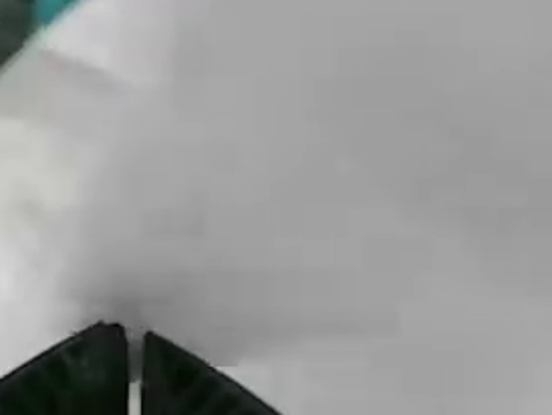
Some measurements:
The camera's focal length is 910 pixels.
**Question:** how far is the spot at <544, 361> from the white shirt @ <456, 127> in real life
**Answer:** approximately 48 millimeters

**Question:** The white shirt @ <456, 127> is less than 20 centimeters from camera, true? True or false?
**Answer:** true

